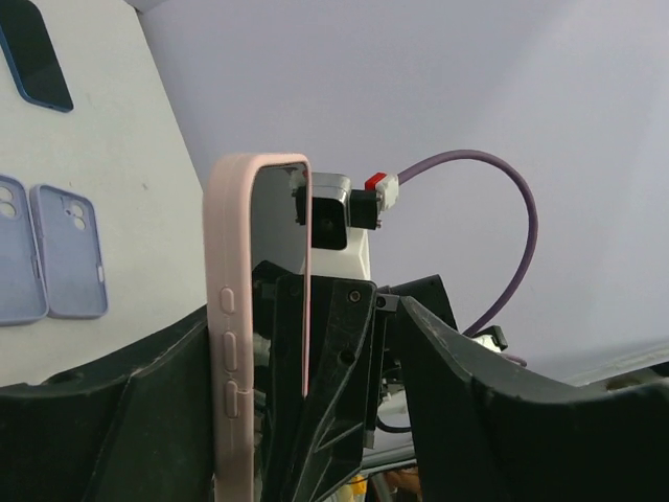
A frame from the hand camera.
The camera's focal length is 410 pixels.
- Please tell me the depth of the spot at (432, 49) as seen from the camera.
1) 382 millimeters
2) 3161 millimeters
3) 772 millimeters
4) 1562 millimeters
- 3)
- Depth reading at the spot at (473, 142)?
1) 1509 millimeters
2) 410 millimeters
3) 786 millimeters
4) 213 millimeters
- 3)
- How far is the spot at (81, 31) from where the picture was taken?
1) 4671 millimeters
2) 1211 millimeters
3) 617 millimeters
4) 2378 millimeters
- 3)
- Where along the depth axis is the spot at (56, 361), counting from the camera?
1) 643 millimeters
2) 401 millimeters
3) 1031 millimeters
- 2)
